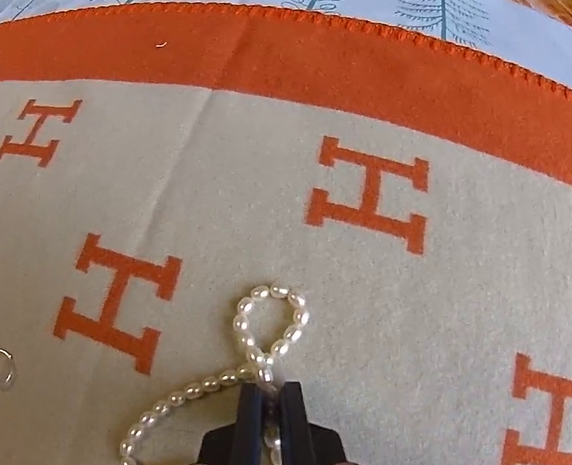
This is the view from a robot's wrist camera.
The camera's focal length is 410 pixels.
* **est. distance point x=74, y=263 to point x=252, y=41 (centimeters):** 14
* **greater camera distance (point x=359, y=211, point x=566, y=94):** point x=566, y=94
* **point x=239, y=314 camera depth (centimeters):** 13
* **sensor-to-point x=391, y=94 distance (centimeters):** 18
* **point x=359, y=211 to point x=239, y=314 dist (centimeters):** 6
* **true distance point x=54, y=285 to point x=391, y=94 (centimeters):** 17
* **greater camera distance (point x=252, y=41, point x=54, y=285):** point x=252, y=41
